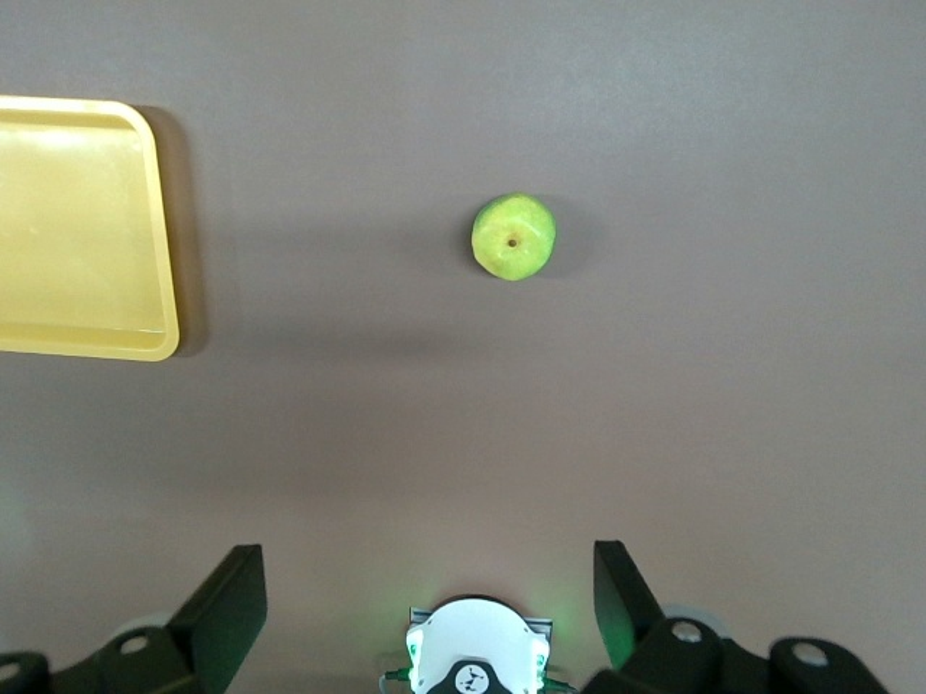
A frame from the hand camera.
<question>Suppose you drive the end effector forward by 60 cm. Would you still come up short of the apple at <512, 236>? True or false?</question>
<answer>False</answer>
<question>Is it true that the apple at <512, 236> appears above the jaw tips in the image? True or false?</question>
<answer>True</answer>
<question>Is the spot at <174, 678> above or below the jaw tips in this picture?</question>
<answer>Below</answer>
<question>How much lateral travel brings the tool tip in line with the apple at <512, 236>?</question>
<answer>Right 5.5 cm</answer>
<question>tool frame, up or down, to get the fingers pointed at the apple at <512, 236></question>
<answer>Up</answer>
